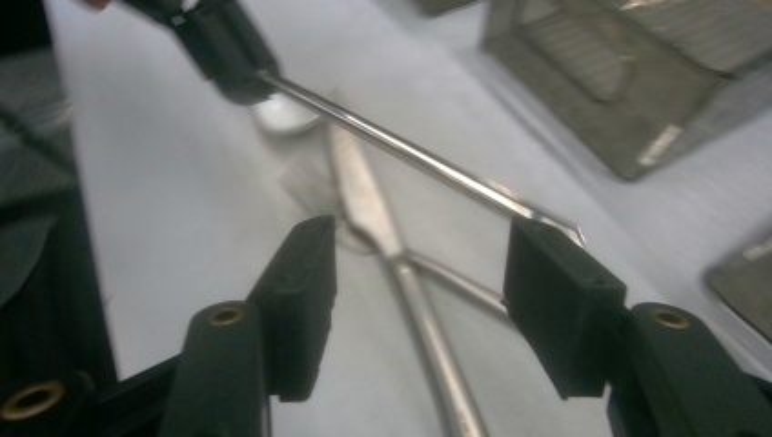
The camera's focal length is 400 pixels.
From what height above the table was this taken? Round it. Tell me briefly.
The camera is at 0.19 m.
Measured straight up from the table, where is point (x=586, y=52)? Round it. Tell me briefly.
It's 0.05 m up.
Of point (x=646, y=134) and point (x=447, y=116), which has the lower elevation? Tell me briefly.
It's point (x=447, y=116).
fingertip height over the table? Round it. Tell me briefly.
The drop is 0.09 m.
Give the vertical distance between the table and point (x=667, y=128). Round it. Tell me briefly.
Its height is 0.04 m.
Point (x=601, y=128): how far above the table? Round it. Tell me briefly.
Its height is 0.02 m.
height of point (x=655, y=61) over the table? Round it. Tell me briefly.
It's 0.07 m up.
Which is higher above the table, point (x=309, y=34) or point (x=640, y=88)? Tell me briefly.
Point (x=640, y=88) is higher.
